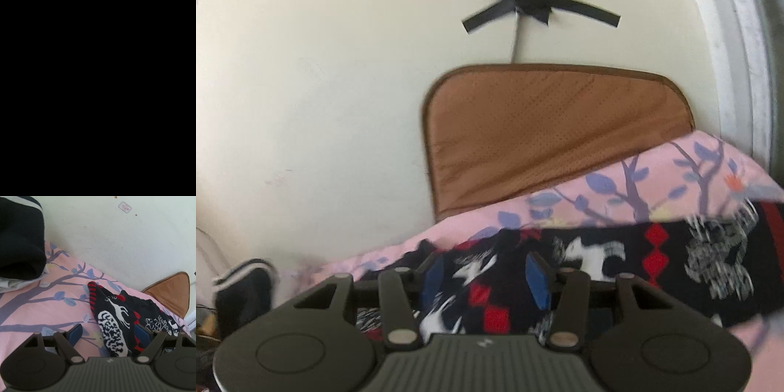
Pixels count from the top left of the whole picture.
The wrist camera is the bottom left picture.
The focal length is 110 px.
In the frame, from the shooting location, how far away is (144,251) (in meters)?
0.336

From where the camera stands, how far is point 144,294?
424mm

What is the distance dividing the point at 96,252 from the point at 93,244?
0.029 m

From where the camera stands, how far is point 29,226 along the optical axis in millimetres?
133

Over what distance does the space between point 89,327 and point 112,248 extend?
0.828 ft

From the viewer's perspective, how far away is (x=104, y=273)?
374 mm

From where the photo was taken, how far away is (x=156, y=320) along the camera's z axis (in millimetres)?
303

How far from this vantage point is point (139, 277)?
0.401 metres

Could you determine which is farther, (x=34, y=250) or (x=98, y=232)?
(x=98, y=232)

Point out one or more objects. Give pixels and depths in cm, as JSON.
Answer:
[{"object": "bed sheet", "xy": [36, 310], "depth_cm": 14.8}, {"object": "pale wall", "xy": [122, 248], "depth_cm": 33.0}]

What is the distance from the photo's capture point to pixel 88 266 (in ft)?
1.148

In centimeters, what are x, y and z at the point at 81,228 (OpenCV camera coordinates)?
(-5.1, -19.0, 28.5)

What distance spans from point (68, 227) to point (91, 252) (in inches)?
4.34

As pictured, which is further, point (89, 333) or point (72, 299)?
point (72, 299)

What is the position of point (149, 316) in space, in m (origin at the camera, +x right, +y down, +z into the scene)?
(0.154, 0.068, 0.308)

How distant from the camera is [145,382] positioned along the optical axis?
0.122 ft

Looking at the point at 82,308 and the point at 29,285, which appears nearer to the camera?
the point at 29,285

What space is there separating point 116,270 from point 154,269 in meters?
0.145
